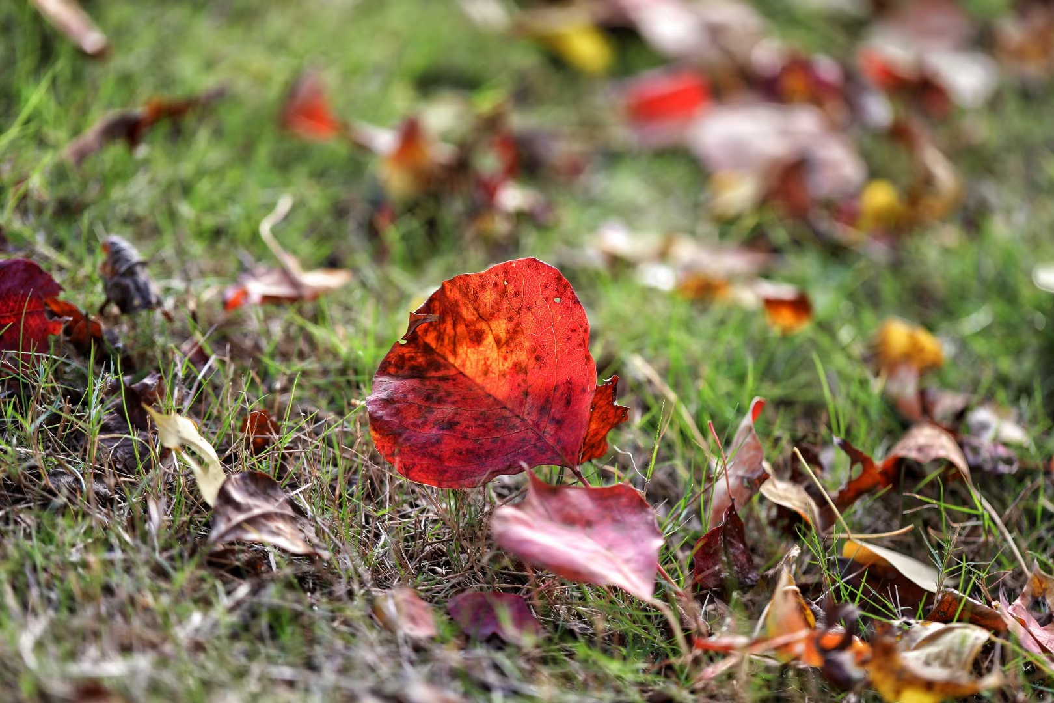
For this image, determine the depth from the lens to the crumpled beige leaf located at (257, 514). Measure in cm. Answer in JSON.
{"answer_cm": 35.1}
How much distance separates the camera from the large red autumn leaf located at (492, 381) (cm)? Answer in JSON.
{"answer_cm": 36.8}
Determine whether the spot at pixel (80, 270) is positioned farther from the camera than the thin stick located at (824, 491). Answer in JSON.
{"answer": true}
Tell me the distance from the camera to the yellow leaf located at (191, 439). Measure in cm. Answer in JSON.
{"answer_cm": 36.3}
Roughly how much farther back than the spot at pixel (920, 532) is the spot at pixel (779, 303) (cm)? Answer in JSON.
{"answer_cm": 8.3}
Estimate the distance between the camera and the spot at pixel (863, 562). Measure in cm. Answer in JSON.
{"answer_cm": 39.4}
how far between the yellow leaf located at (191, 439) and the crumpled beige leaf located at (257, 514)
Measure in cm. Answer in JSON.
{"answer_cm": 2.9}
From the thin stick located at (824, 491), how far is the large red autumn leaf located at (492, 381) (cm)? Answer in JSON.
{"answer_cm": 9.6}
